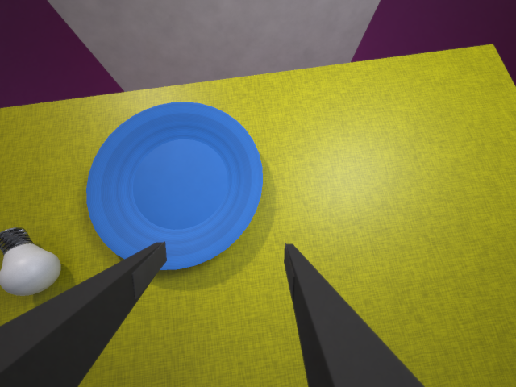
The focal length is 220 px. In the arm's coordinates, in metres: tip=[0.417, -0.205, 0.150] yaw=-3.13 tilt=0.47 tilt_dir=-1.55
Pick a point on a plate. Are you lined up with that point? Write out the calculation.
Plate: at (175, 183)
Spot straight below the gripper: (242, 251)
Offset right in the picture ≈ -0.093 m
Offset up in the picture ≈ 0.086 m
Picture right, in the arm's axes = (cos(yaw), sin(yaw)) = (cos(-3.13), sin(-3.13)) = (-1.000, -0.012)
Picture up, in the arm's axes = (-sin(yaw), cos(yaw)) = (0.012, -1.000)
Move = offset right × picture right + offset up × picture up = -0.093 × (-1.000, -0.012) + 0.086 × (0.012, -1.000) = (0.094, -0.085) m
New position = tip + move = (0.417, -0.205) + (0.094, -0.085) = (0.511, -0.290) m
Distance to move = √(0.094² + (-0.085)²) = 0.127 m
Lined up (within 0.02 m)? 0.127 ≥ 0.02, so no
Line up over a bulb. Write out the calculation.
Bulb: at (26, 264)
Spot straight below the gripper: (242, 251)
Offset right in the picture ≈ -0.224 m
Offset up in the picture ≈ -0.016 m
Picture right, in the arm's axes = (cos(yaw), sin(yaw)) = (cos(-3.13), sin(-3.13)) = (-1.000, -0.012)
Picture up, in the arm's axes = (-sin(yaw), cos(yaw)) = (0.012, -1.000)
Move = offset right × picture right + offset up × picture up = -0.224 × (-1.000, -0.012) + (-0.016) × (0.012, -1.000) = (0.224, 0.019) m
New position = tip + move = (0.417, -0.205) + (0.224, 0.019) = (0.641, -0.186) m
Distance to move = √(0.224² + 0.019²) = 0.225 m
Lined up before moving (within 0.02 m)? 0.225 ≥ 0.02, so no
